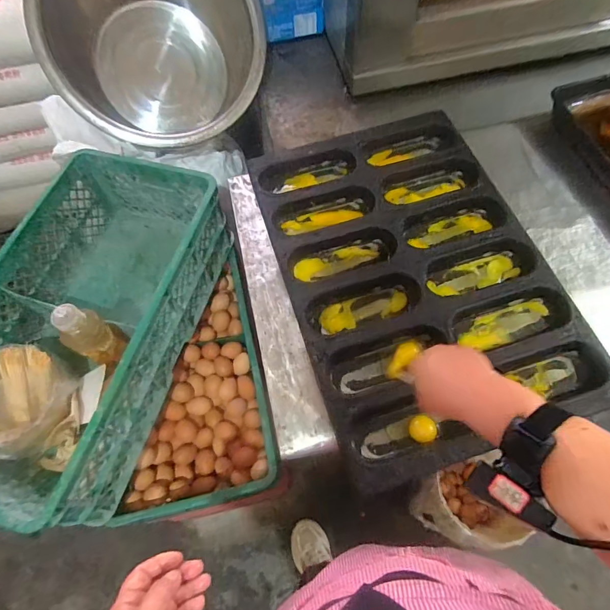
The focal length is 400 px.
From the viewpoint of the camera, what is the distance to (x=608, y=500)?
0.29 m

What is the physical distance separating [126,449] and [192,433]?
166mm

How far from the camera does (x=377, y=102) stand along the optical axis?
36.47 inches

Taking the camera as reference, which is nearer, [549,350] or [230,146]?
[549,350]

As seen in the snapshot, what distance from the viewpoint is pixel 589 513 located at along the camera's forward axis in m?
0.30

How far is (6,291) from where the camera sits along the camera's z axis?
0.76 m

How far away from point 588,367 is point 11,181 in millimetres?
1955

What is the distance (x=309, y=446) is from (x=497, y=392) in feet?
0.96

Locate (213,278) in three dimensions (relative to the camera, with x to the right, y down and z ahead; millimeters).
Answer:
(-205, -59, 909)

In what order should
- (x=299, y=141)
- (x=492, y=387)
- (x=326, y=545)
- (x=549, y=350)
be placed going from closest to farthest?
1. (x=492, y=387)
2. (x=549, y=350)
3. (x=299, y=141)
4. (x=326, y=545)

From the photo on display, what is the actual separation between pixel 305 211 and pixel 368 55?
1.234 ft

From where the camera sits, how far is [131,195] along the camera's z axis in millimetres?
936

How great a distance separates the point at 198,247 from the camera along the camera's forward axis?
2.659 ft

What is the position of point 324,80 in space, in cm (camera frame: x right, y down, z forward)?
(4.5, -51.7, 94.3)

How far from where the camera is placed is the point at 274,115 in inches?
36.07

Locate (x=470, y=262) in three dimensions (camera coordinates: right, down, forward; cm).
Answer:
(28.0, -7.1, 68.2)

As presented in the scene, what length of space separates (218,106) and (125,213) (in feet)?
1.24

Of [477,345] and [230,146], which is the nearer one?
[477,345]

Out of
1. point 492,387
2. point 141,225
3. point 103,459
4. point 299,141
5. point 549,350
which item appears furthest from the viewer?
point 141,225

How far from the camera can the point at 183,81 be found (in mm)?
1074

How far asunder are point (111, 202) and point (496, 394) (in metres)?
0.92

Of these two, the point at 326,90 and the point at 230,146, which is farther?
the point at 230,146

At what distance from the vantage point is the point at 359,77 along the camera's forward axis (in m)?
0.86
